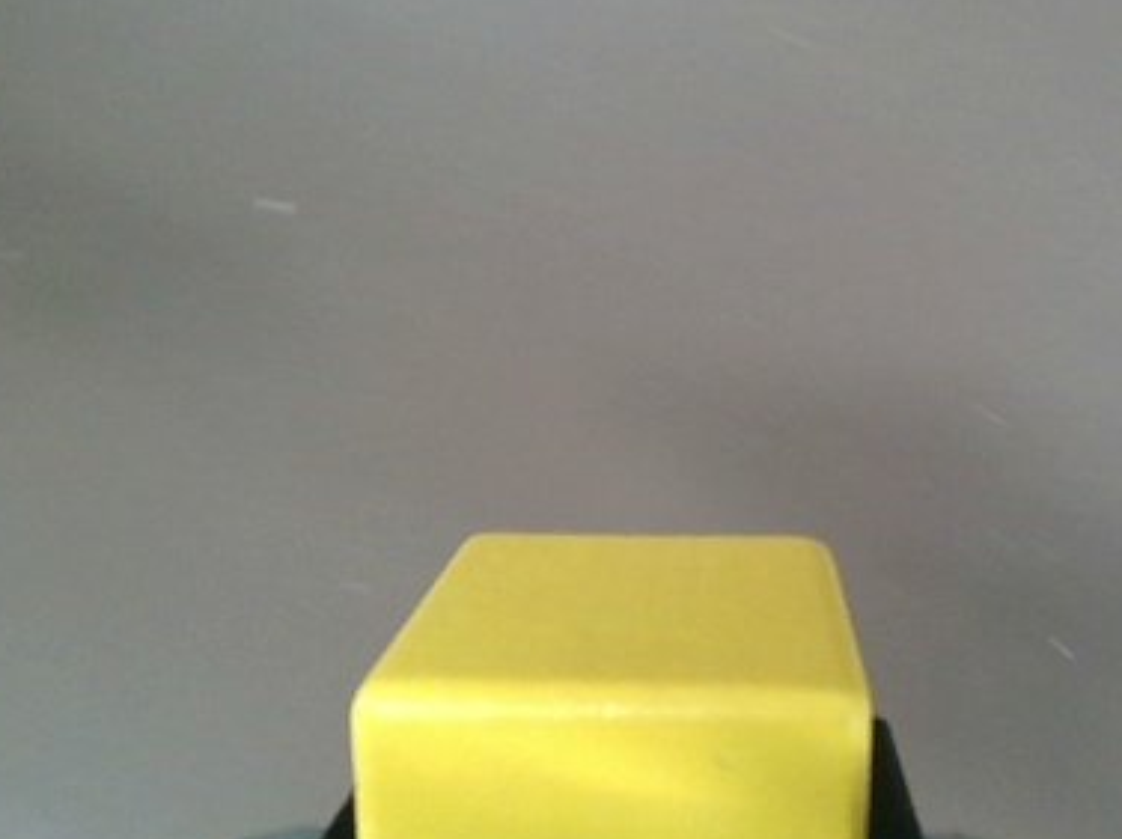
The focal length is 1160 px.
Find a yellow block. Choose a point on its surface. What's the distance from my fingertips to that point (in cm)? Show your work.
Where the fingertips would meet: at (651, 781), depth ≈ 16.4 cm
Yellow block: at (611, 736), depth ≈ 11.0 cm
Forward = object depth − fingertip depth = 11.0 − 16.4 = -5.4 cm
Right of the fingertips ≈ 0.0 cm
Down from the fingertips ≈ -2.4 cm
Straight-line distance = √(forward² + right² + down²) = √((-5.4)² + 0.0² + (-2.4)²) = 5.9 cm
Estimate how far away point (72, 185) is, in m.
0.409
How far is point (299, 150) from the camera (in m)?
0.405
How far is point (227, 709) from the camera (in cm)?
45.5
